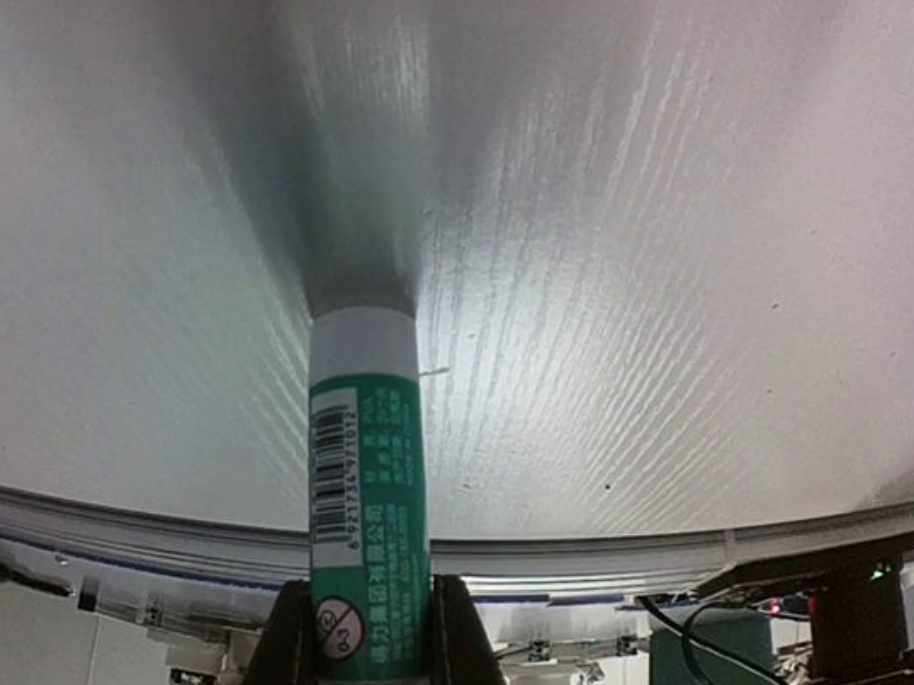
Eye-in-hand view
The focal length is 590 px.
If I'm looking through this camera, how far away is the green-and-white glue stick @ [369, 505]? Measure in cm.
I'd say 8.4 cm.
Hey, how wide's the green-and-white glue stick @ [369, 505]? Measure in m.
I'd put it at 0.018 m.
